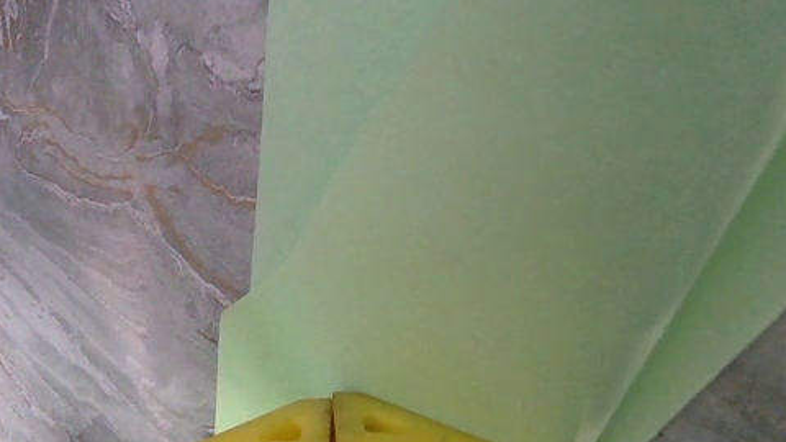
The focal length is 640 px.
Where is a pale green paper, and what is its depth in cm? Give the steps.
Location: (496, 257)
Edge pixels: (426, 36), (718, 240)
Size in pixels = √((718 − 426)² + (240 − 36)²) = 356 px
Actual size ≈ 3.7 cm
Distance = focal length × actual size / size in pixels = 640 × 3.7 / 356 = 6.7 cm
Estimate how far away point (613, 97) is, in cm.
6.1
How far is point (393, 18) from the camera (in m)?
0.08
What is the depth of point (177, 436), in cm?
13.3
